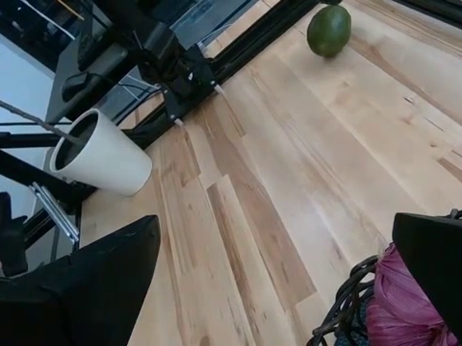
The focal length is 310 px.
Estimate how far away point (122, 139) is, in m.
0.568
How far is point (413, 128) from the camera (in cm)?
35.6
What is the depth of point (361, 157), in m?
0.375
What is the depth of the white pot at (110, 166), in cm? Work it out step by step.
Actual size ≈ 10.9 cm
Edge pixels: (83, 182), (124, 135)
Apparent size = √((124 − 83)² + (182 − 135)²) = 62 px
Depth = focal length × actual size / apparent size = 310 × 10.9 / 62 = 54.5 cm
